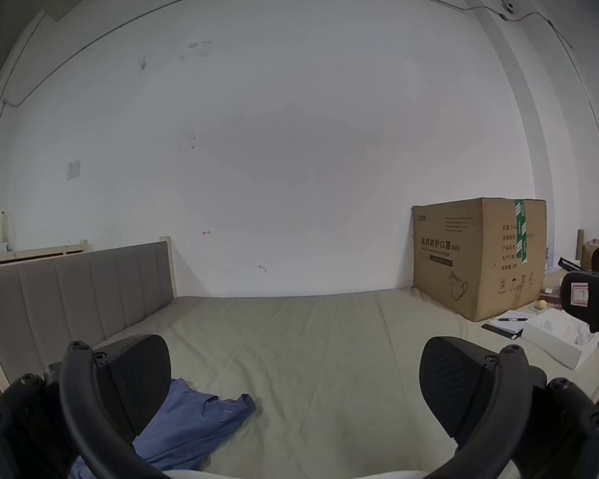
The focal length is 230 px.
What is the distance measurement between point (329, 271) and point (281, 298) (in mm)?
314

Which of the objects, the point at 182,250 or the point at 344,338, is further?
the point at 182,250

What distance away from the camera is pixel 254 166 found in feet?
4.111

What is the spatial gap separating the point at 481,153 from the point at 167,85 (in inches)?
93.14

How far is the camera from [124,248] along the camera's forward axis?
0.843 meters

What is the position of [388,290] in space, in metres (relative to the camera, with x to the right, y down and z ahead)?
(0.521, 0.302, 1.247)

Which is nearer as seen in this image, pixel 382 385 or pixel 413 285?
pixel 382 385

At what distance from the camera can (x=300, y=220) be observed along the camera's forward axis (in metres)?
1.276

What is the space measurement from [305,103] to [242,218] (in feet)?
2.652

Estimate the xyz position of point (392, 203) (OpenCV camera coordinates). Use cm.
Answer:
(55.5, -21.5, 126.8)

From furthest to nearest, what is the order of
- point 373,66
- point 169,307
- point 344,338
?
point 373,66
point 169,307
point 344,338

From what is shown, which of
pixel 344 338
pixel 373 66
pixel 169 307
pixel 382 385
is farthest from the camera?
pixel 373 66

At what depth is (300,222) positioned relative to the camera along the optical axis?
1276 mm

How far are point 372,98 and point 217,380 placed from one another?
1.626m

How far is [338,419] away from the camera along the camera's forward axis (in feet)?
1.246

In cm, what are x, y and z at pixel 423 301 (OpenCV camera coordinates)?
(62.7, 31.8, 100.7)

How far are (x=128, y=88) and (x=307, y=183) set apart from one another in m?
1.698

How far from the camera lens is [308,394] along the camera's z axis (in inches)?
18.65

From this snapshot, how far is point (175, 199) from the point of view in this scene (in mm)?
1264

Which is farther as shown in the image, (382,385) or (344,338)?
(344,338)

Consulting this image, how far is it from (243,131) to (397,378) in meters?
1.398

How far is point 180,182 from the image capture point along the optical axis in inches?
49.46

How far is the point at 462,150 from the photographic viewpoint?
1.228m
